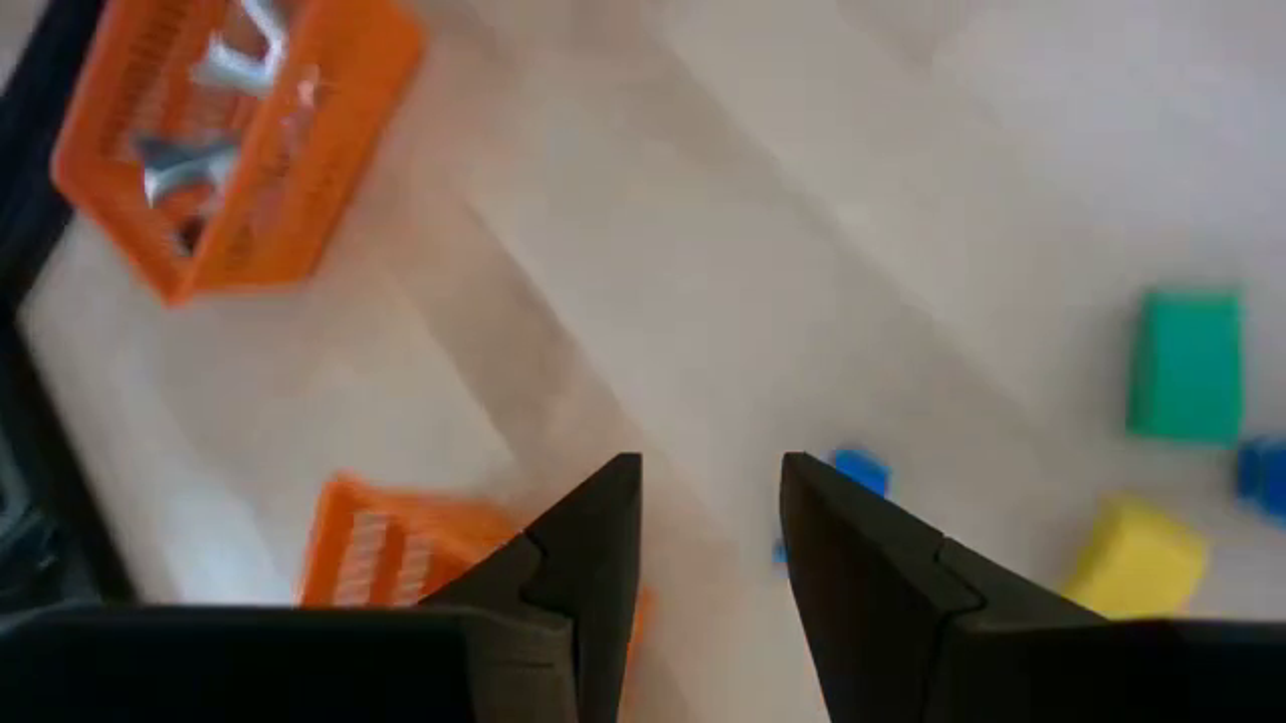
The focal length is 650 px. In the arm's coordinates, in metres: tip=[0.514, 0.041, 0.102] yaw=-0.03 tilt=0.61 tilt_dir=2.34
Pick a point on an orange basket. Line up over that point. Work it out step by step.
Orange basket: pixel (306, 129)
Spot straight below the gripper: (834, 448)
Offset right in the image ≈ -0.194 m
Offset up in the image ≈ 0.123 m
Image right, in the arm's axes = (cos(yaw), sin(yaw)) = (cos(-0.03), sin(-0.03)) = (1.000, -0.030)
Image up, in the arm's axes = (-sin(yaw), cos(yaw)) = (0.030, 1.000)
Move = offset right × image right + offset up × image up = -0.194 × (1.000, -0.030) + 0.123 × (0.030, 1.000) = (-0.190, 0.129) m
Target = tip + move = (0.514, 0.041) + (-0.190, 0.129) = (0.324, 0.170) m
Distance to move = √((-0.190)² + 0.129²) = 0.230 m
Lined up before moving (within 0.02 m)? 0.230 ≥ 0.02, so no
